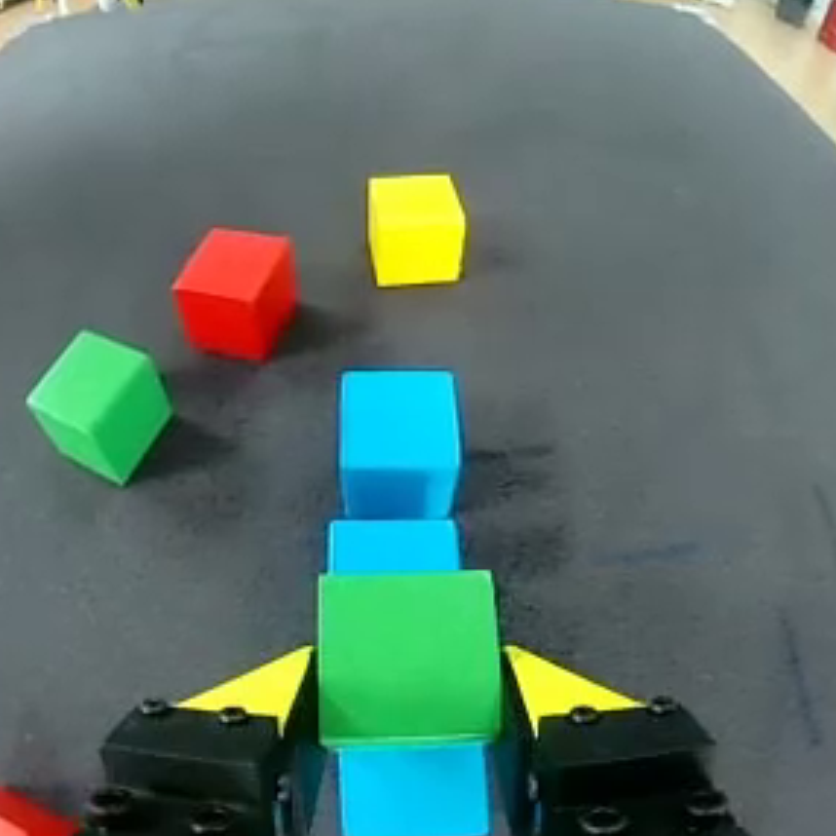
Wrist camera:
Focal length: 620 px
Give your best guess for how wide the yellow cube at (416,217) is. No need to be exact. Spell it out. three centimetres
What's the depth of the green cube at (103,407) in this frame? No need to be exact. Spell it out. fifteen centimetres
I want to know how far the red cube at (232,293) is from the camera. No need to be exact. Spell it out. eighteen centimetres
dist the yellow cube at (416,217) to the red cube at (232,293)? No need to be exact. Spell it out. seven centimetres
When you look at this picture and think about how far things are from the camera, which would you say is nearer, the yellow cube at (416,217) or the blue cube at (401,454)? the blue cube
